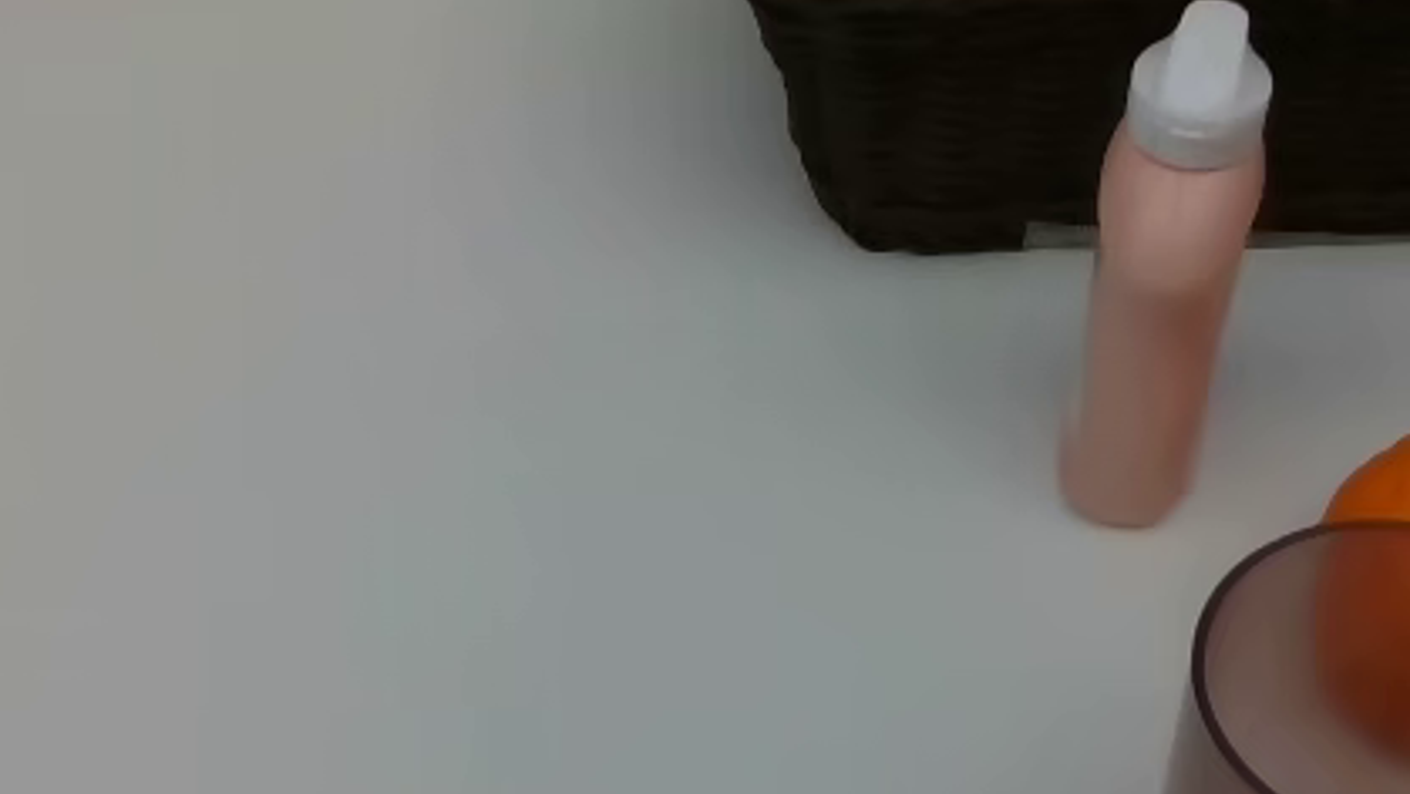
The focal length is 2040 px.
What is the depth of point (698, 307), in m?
0.529
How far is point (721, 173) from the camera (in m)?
0.558
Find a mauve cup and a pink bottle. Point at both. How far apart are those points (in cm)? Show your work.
Mauve cup: at (1401, 741), depth ≈ 37.9 cm
Pink bottle: at (1186, 153), depth ≈ 41.1 cm
Difference across the image ≈ 12.1 cm
Depth difference = 41.1 - 37.9 = 3.2 cm
Straight-line distance = √(difference across the image² + depth difference²) = √(12.1² + 3.2²) = 12.5 cm
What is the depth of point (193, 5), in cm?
59.8
